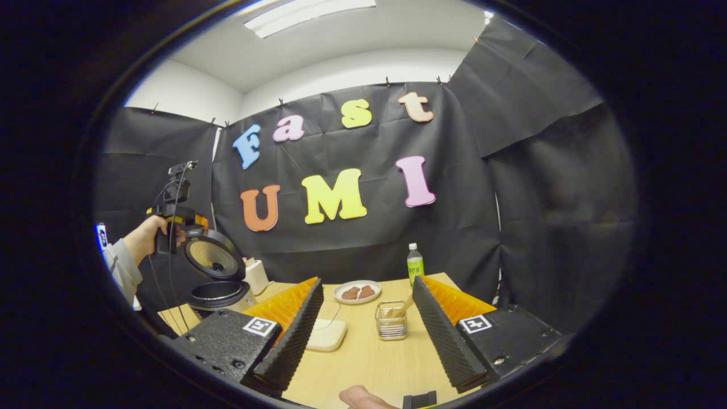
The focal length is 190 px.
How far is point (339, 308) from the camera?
57.2 centimetres

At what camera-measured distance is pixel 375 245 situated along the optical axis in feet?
3.025

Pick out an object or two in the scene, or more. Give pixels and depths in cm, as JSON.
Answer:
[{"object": "chopstick holder", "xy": [391, 328], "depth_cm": 34.2}]

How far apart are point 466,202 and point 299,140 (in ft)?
3.538

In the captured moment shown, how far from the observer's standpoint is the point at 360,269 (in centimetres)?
92.4

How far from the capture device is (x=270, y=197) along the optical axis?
1.018 metres

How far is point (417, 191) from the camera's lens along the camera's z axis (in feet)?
2.964

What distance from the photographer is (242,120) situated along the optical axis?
106.6 centimetres

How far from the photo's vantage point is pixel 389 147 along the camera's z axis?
97.0 cm

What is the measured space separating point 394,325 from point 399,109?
1.220 meters

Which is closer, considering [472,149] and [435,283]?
[435,283]

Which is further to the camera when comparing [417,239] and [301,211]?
[301,211]

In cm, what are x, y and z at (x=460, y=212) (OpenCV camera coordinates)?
(51.7, 2.1, 88.1)

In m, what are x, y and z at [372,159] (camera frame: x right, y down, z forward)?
(0.047, -0.310, 0.985)

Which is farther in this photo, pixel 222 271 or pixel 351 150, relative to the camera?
pixel 351 150

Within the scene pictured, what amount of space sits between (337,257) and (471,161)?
967 millimetres

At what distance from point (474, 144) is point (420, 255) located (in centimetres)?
81.0

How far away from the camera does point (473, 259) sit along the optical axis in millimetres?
844
